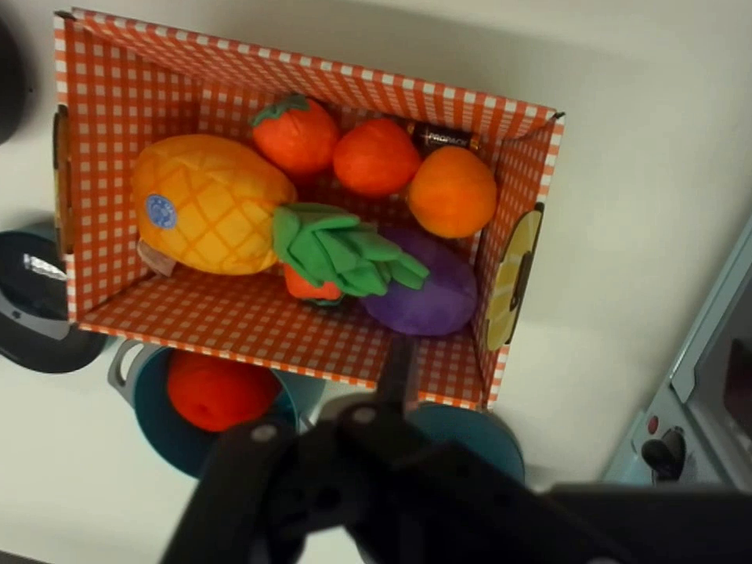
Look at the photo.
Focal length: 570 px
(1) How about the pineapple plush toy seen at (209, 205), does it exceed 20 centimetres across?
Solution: no
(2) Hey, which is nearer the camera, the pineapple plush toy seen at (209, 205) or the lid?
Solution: The pineapple plush toy.
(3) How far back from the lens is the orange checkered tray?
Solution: It's about 29.7 centimetres away.
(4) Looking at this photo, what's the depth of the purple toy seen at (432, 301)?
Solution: It's about 35.6 centimetres away.
